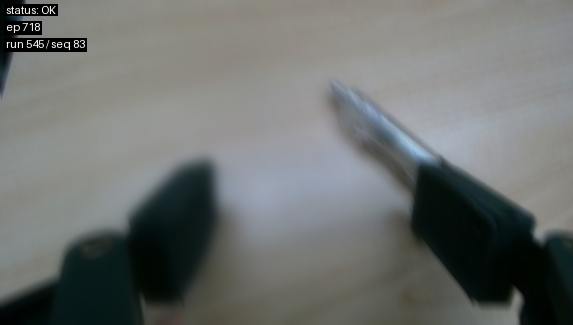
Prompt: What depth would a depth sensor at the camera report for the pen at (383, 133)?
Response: Approx. 113 millimeters

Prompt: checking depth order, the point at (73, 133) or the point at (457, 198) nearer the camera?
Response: The point at (457, 198)

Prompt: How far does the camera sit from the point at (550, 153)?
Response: Approx. 119 millimeters

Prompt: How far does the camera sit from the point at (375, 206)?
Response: Approx. 108 millimeters

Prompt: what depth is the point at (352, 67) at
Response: Approx. 143 millimeters

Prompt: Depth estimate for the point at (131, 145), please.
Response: Approx. 120 millimeters

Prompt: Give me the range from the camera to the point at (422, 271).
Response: Approx. 97 millimeters

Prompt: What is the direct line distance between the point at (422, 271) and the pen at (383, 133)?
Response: Approx. 51 millimeters

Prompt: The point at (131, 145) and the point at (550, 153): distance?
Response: Approx. 172 millimeters

